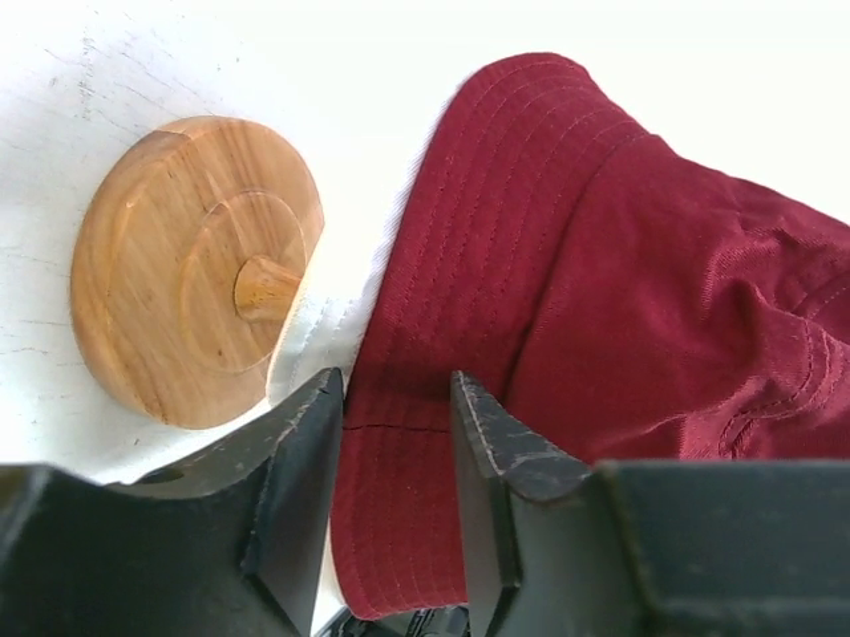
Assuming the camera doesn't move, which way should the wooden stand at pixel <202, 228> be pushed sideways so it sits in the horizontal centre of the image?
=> right
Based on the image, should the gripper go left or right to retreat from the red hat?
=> left
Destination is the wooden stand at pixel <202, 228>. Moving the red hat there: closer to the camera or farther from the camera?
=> farther
